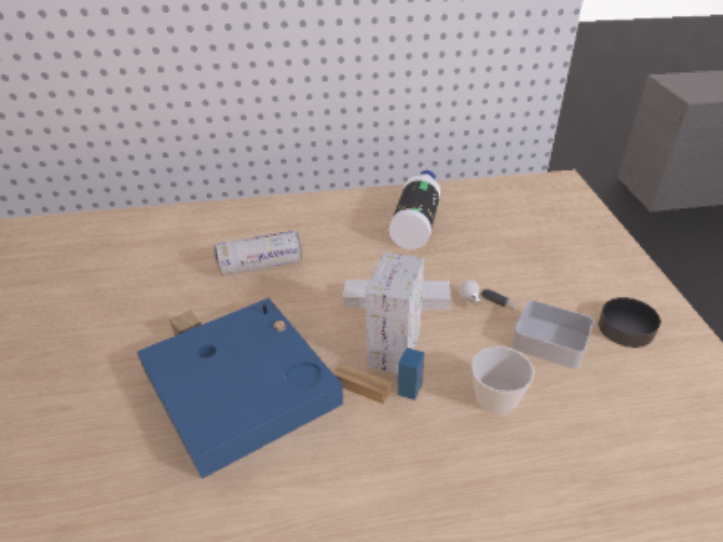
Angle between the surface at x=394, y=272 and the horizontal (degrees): 0
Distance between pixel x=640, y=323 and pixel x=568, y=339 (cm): 12
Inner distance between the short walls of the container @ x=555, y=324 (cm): 9
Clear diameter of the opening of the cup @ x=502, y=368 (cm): 7
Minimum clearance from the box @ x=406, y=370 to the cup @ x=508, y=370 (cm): 6
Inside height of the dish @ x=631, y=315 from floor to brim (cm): 2
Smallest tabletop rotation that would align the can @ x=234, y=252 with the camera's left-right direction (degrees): 15
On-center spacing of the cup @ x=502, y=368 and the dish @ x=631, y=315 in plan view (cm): 25
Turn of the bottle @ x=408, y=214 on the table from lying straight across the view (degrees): 76
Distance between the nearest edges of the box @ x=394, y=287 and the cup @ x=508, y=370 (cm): 8
